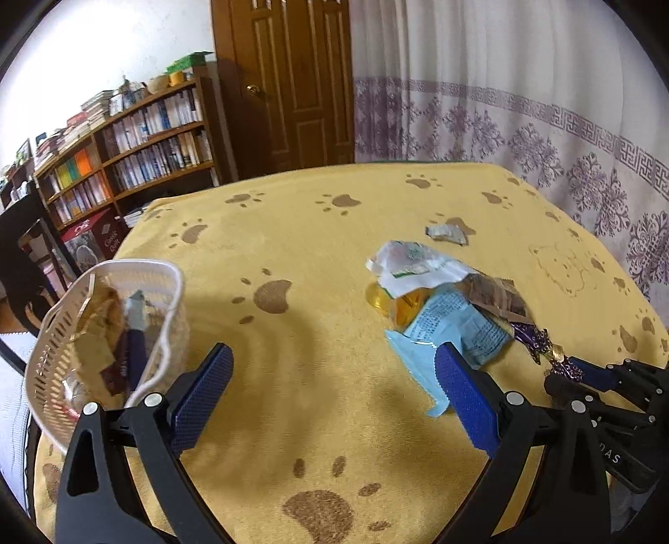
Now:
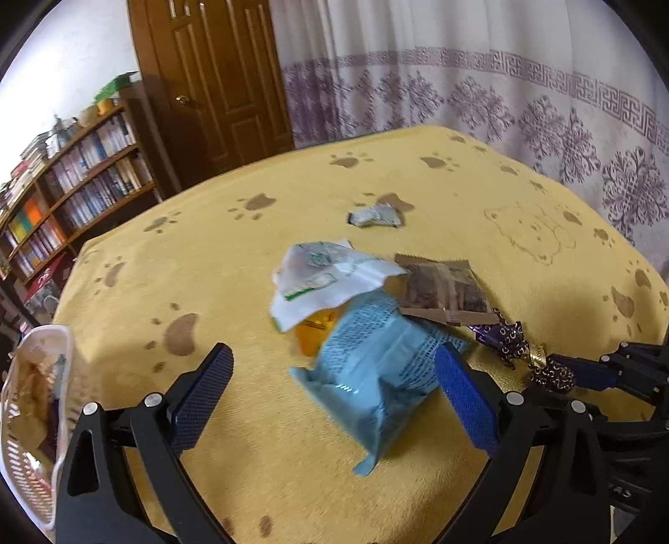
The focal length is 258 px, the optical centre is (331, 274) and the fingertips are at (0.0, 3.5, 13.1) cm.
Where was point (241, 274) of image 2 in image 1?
[333, 257]
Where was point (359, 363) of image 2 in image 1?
[447, 327]
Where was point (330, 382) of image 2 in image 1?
[423, 340]
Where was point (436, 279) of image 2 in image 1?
[494, 286]
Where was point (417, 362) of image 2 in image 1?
[481, 336]
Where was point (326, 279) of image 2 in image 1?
[422, 269]
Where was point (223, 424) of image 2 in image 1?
[313, 372]
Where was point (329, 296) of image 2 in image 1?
[426, 280]
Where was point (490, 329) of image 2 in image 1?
[526, 328]
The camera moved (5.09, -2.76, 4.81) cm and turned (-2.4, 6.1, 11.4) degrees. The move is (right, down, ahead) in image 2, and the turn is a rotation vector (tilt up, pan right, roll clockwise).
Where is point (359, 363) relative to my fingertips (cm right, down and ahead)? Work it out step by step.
Match in image 1: (447, 327)
Lens distortion: small
Corrected for the turn = (447, 327) rotated by (2.4, -6.1, -11.4) degrees = (422, 294)
Parallax in y = 294 − 363 = -69 px
Pixels from centre = 294 − 274 = 20 px
Depth = (focal length × move down − pixels from centre × move ahead) ÷ parallax = (258 × (-2.76) − 20 × 4.81) ÷ (-69) = (-712.08 − 96.2) ÷ (-69) = -808.28 ÷ (-69) = 11.7 cm
Right of the camera ≈ 1.3 cm
Down from the camera ≈ 4.2 cm
From the fingertips = (right, down, depth) − fingertips = (1.3, 4.2, 11.7) − (0.0, 3.5, 13.1) = (1.3, 0.7, -1.4) cm
Would the fingertips close on that exact spot? yes
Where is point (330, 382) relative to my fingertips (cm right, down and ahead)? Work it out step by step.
Match in image 1: (423, 340)
Lens distortion: too large to triangulate
Estimated depth ≈ 11.8 cm
Right of the camera ≈ -0.1 cm
Down from the camera ≈ 5.3 cm
From the fingertips = (right, down, depth) − fingertips = (-0.1, 5.3, 11.8) − (0.0, 3.5, 13.1) = (-0.1, 1.8, -1.3) cm
Would the fingertips close on that exact spot? maybe
